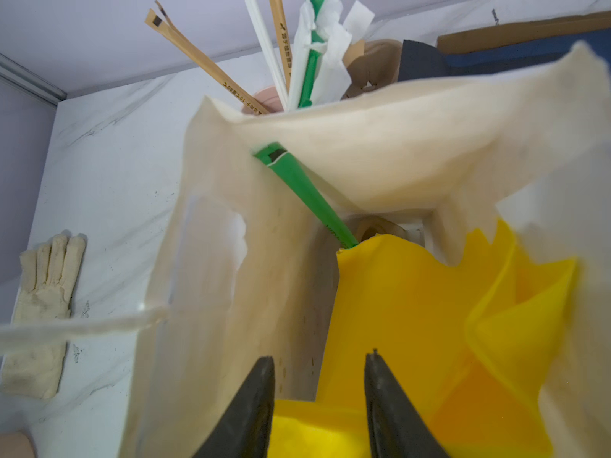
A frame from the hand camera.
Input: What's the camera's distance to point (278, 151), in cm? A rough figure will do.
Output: 12
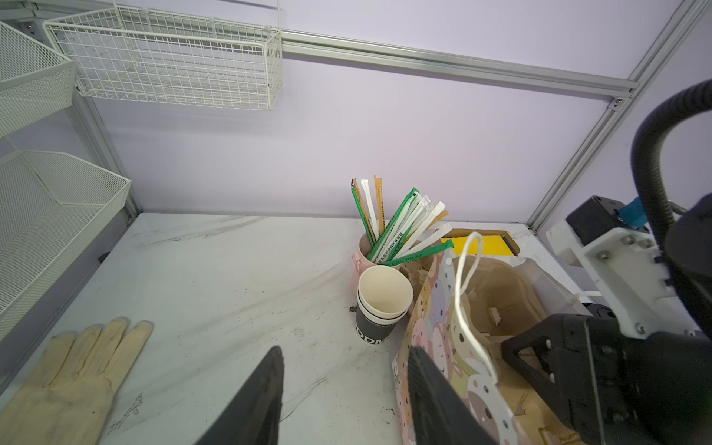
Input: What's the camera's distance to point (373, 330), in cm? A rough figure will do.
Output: 42
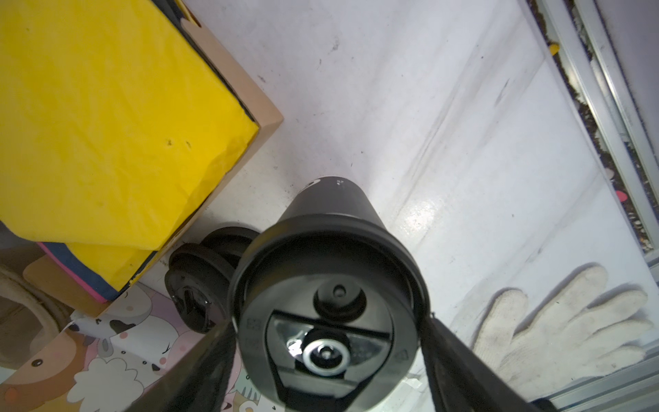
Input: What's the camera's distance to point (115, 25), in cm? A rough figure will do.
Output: 13
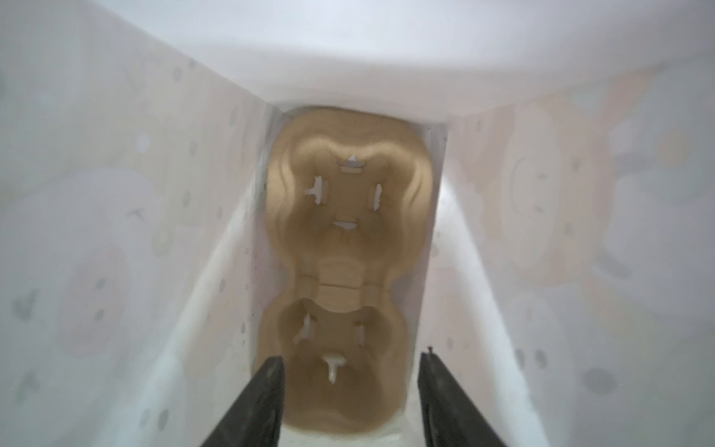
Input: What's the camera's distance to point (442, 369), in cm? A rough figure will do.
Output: 9
